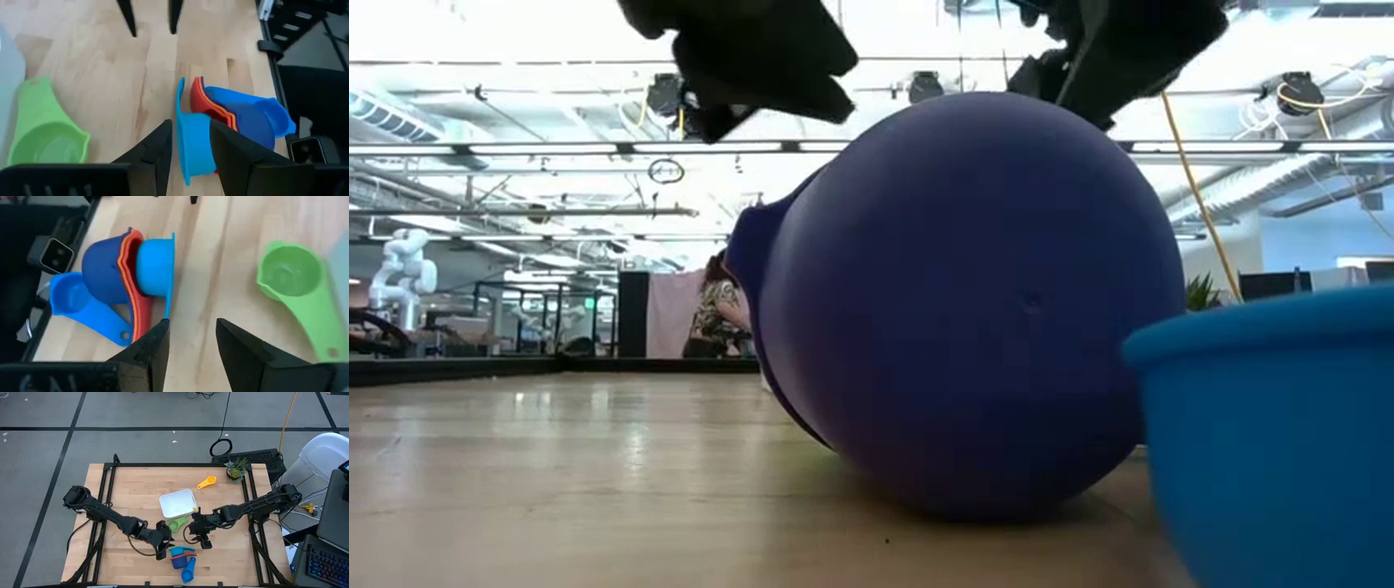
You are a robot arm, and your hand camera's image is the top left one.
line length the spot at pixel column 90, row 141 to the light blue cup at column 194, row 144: 13cm.
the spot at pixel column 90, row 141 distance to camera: 21cm.
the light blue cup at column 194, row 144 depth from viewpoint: 17cm.
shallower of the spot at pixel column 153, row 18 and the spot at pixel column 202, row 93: The spot at pixel column 202, row 93.
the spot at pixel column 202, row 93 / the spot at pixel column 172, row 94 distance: 6cm.
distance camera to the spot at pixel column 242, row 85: 31cm.
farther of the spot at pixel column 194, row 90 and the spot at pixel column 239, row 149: The spot at pixel column 194, row 90.
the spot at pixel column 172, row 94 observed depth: 27cm.
